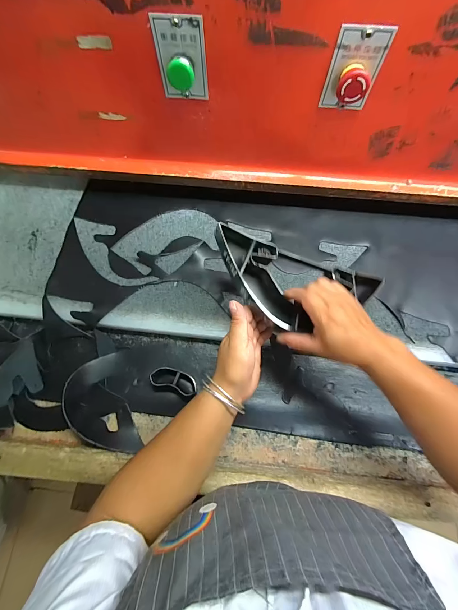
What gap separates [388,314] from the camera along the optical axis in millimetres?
490

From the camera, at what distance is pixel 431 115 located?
0.382 meters

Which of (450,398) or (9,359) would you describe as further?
(9,359)

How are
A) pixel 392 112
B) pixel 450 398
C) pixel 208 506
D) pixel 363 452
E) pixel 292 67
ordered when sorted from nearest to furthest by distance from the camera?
pixel 208 506 → pixel 450 398 → pixel 292 67 → pixel 392 112 → pixel 363 452

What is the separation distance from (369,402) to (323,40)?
0.517 m

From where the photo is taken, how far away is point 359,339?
0.333 metres

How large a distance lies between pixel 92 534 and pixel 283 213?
0.572m

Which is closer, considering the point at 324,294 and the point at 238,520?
the point at 238,520

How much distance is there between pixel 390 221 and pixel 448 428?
0.396 meters

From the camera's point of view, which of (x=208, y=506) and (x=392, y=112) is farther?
(x=392, y=112)

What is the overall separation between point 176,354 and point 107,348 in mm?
125

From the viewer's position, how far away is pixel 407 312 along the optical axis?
490mm

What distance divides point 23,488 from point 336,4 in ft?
5.693

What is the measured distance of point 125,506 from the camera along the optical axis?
0.299m

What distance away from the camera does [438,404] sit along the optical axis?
0.306 m

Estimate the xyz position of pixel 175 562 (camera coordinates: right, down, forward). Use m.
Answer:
(-0.041, 0.197, 0.211)

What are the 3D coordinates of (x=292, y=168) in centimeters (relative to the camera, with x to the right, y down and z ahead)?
(11.4, -24.8, 49.8)

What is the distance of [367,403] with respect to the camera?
477mm

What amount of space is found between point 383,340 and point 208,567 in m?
0.291

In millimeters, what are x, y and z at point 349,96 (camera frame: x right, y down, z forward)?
(151, -260, 343)

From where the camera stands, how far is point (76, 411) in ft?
1.443

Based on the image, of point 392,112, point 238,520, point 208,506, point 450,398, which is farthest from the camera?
point 392,112

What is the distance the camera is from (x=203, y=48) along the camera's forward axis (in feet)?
1.089
